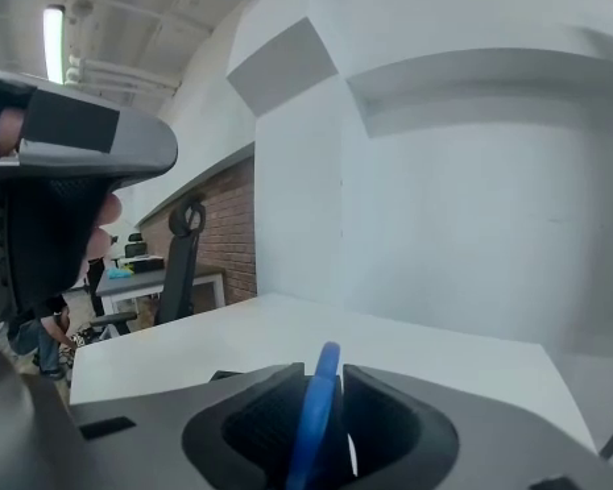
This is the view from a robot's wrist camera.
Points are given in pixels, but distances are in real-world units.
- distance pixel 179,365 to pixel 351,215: 0.530 m
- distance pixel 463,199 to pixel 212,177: 1.554 m
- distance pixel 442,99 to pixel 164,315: 1.324 m
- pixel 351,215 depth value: 0.556 m
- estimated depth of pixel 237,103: 0.989 m
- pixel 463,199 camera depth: 0.476 m
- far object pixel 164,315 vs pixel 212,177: pixel 212,177
